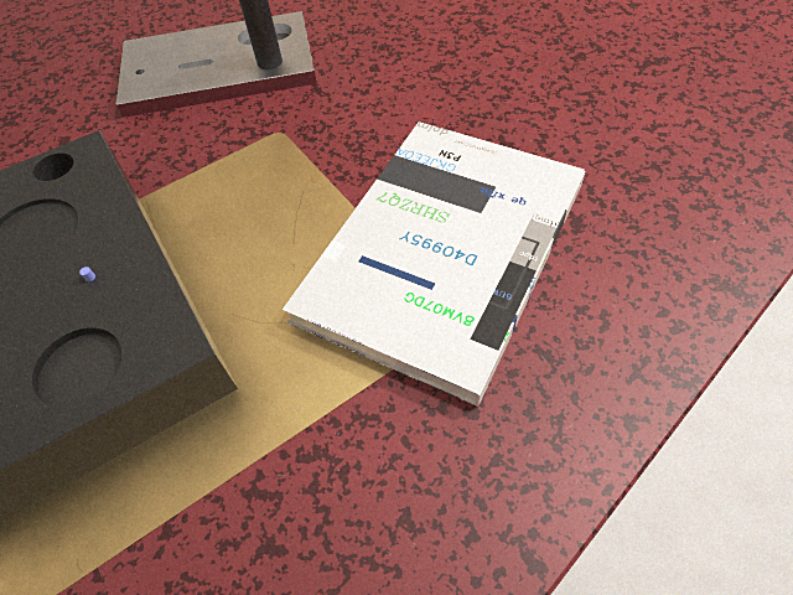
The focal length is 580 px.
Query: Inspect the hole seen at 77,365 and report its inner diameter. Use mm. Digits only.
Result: 44
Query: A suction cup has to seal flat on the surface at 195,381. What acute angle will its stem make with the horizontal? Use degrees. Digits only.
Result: 0
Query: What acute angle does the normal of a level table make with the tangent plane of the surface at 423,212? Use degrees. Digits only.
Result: 90
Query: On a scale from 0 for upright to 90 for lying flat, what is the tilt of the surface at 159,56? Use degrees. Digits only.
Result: 90
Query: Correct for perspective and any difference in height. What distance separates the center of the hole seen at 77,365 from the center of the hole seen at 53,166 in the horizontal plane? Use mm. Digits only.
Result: 157
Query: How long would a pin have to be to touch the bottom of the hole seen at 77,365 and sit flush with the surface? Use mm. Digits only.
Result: 6
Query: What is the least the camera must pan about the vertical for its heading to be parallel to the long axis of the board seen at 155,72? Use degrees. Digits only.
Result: 84
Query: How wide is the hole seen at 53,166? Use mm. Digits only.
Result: 25
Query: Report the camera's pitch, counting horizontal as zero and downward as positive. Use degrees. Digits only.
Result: 56
